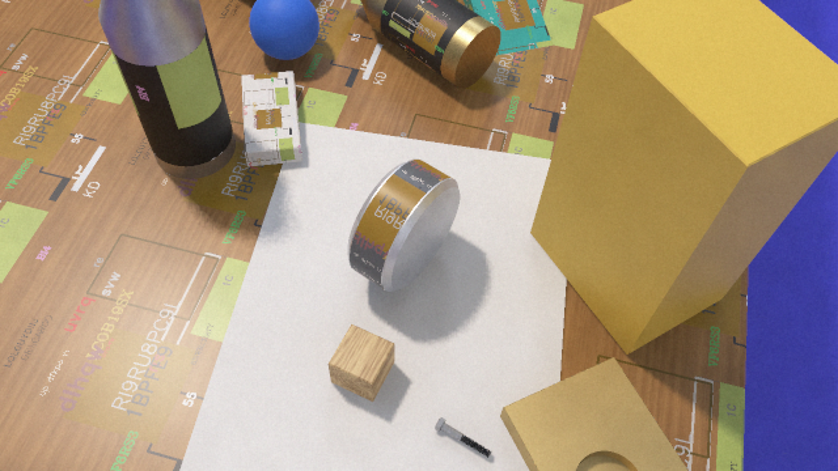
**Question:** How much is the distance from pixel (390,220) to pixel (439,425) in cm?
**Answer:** 13

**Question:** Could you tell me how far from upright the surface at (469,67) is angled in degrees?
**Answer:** 0

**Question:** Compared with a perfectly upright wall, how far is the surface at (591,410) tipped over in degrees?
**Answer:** 90

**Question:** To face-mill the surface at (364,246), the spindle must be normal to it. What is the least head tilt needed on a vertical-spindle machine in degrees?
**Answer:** 64

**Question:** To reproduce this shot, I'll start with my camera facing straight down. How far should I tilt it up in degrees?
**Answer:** 33

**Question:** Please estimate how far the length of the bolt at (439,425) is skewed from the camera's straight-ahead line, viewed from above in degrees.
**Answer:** 61

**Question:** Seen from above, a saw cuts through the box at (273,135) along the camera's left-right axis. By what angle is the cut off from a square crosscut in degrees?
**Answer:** 12

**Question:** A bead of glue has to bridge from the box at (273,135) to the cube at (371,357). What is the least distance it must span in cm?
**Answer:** 16

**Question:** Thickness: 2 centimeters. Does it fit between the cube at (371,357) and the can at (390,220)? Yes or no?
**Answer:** yes

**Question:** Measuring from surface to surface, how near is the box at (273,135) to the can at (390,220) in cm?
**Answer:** 10

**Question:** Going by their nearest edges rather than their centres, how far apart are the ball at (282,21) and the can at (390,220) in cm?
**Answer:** 17

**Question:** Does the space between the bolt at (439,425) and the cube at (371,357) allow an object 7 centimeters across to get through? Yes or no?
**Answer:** no

